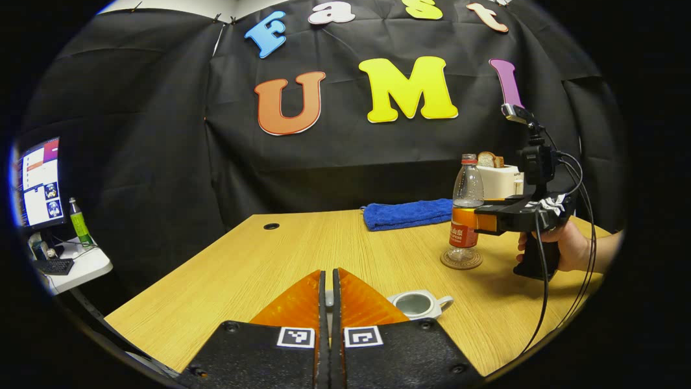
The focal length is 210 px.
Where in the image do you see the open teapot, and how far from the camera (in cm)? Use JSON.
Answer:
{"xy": [416, 305], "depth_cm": 19.5}

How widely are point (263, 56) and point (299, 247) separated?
928mm

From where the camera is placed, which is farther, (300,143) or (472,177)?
(300,143)

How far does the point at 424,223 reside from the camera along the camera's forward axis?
0.547 metres

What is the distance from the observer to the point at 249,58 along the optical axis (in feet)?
2.279

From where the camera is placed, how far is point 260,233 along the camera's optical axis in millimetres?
574

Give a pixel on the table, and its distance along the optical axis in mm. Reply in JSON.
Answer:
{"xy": [241, 267], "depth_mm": 375}

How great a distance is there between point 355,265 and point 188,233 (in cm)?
70.7

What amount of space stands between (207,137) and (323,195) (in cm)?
60.2

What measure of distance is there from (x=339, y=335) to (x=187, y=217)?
860mm

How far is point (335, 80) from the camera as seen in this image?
2.273 feet

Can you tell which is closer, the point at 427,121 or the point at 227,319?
the point at 227,319

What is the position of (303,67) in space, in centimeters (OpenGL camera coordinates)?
(-16.7, 60.6, -70.5)

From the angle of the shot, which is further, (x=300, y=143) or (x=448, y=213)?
(x=300, y=143)

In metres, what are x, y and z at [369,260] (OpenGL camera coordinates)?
(0.051, -0.154, -0.404)

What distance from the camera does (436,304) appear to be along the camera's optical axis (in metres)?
0.179

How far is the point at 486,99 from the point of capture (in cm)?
60.2

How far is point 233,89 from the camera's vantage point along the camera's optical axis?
71.6 cm

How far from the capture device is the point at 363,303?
10.2 cm
